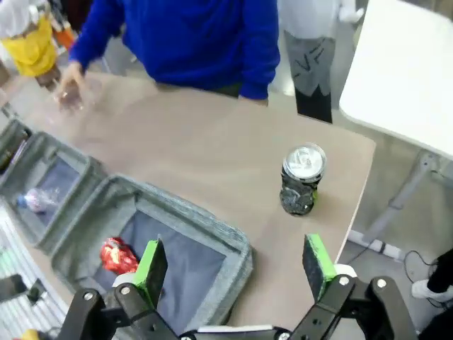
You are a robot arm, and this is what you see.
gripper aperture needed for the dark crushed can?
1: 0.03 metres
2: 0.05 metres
2

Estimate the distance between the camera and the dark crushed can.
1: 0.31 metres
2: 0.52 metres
1

